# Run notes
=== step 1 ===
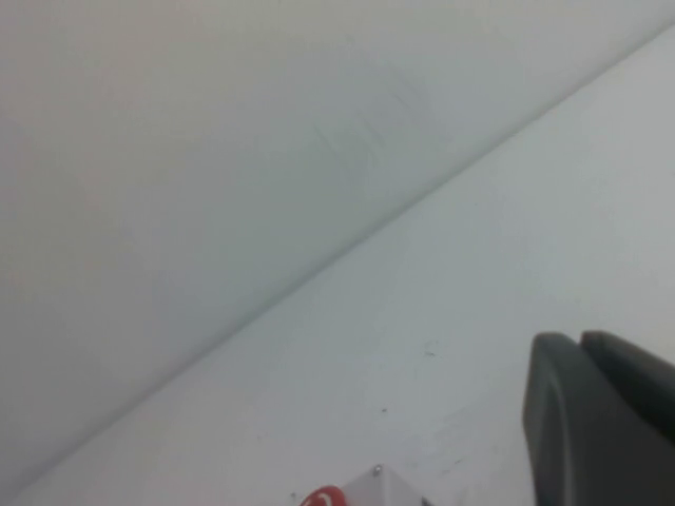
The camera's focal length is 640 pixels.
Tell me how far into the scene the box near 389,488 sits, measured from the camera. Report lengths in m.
About 0.333m.
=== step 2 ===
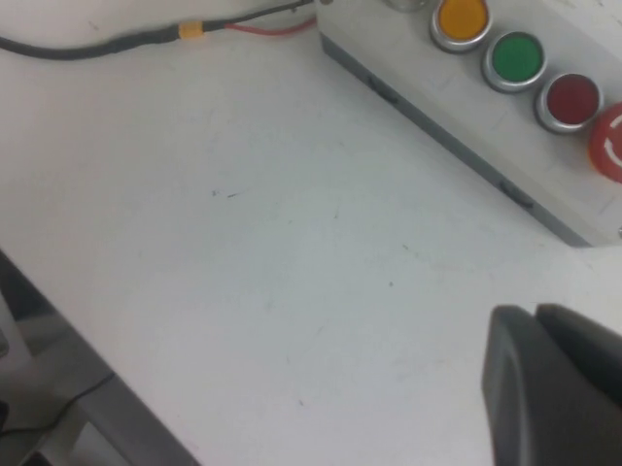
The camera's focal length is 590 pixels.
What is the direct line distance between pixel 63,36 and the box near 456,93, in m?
About 0.260m.
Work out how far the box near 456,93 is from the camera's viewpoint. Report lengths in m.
About 0.300m.
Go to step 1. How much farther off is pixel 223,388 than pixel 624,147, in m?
About 0.224m.
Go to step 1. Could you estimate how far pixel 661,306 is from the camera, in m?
About 0.382m.
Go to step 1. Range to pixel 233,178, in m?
About 0.680m.
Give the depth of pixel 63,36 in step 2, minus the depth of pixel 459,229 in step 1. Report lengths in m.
-0.246m.
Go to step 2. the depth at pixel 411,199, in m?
About 0.364m.
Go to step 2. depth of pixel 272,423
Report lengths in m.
About 0.366m.
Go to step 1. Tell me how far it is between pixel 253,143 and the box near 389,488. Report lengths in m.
About 0.422m.
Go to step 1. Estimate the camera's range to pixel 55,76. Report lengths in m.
About 0.607m.
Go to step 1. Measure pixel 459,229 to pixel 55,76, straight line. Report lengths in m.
About 0.415m.
